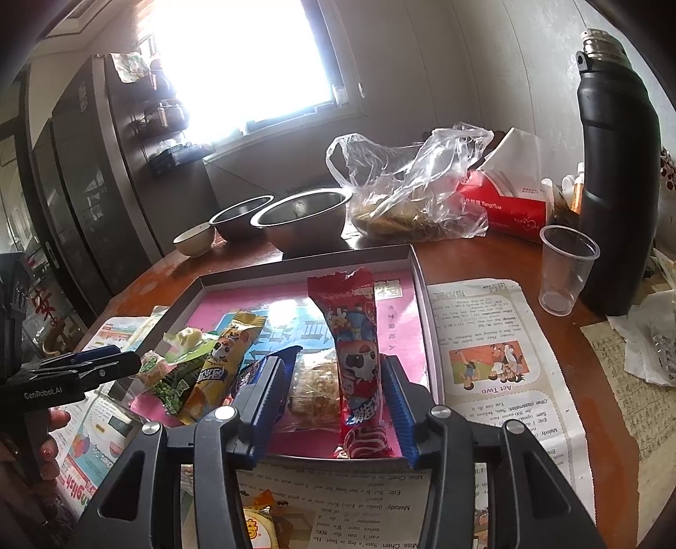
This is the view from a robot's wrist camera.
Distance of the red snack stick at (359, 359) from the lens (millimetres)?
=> 123 millimetres.
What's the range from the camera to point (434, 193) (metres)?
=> 0.269 metres.
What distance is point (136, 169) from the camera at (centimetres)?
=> 73.0 centimetres.
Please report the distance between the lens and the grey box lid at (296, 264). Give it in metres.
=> 0.316 metres.
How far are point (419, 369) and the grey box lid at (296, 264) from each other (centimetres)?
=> 19.8 centimetres.
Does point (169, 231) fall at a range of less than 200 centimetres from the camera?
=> Yes.
